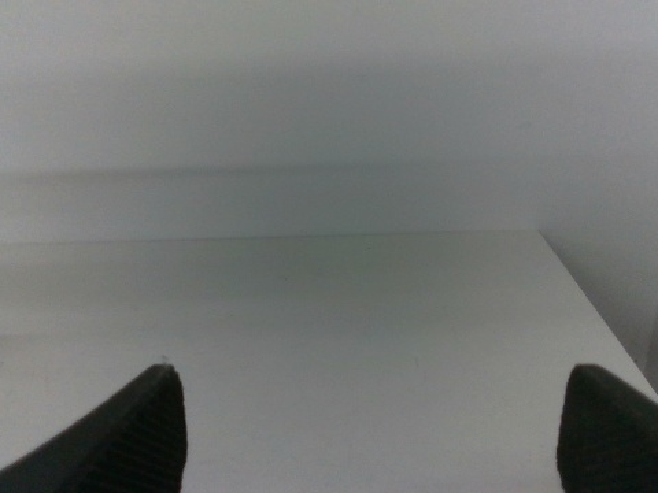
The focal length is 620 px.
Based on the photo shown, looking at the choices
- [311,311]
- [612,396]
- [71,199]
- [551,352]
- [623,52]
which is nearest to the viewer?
[612,396]

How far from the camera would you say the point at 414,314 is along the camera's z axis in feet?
1.66

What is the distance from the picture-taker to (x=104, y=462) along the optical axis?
0.274 ft

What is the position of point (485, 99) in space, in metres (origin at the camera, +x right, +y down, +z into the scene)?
(0.151, -0.142, 0.597)

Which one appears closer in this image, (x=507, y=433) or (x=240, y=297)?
(x=507, y=433)

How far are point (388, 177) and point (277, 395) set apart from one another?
291mm

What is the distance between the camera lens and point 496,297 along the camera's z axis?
52.7 cm

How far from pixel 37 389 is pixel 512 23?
49.5 cm

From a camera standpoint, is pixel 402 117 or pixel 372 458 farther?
pixel 402 117

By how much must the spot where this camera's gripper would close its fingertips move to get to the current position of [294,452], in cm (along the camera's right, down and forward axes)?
(-2.8, 8.8, 24.5)

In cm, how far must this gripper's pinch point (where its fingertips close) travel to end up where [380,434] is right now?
27.0

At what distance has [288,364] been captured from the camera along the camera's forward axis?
0.45m

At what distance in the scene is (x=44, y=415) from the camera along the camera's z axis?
403 millimetres

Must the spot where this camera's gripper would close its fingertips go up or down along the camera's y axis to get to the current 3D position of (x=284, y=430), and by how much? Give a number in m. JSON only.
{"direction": "down", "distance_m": 0.081}

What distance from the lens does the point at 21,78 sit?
591 millimetres

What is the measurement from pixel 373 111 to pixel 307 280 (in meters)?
0.18

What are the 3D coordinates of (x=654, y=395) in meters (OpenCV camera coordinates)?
(0.211, 0.096, 0.402)

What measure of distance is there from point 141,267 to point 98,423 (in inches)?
21.07

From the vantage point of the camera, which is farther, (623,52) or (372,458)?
(623,52)

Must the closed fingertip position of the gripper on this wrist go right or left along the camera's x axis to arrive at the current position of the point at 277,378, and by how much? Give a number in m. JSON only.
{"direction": "left", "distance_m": 0.044}

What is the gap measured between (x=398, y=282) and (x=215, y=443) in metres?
0.24

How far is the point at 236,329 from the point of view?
0.49m

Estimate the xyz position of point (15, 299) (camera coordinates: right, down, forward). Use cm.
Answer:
(-28.0, 4.7, 55.7)

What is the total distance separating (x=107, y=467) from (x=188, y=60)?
21.55 inches

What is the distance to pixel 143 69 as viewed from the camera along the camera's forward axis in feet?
1.92

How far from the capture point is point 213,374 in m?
0.44

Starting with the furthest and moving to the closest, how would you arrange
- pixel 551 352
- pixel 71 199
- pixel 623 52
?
pixel 71 199
pixel 623 52
pixel 551 352
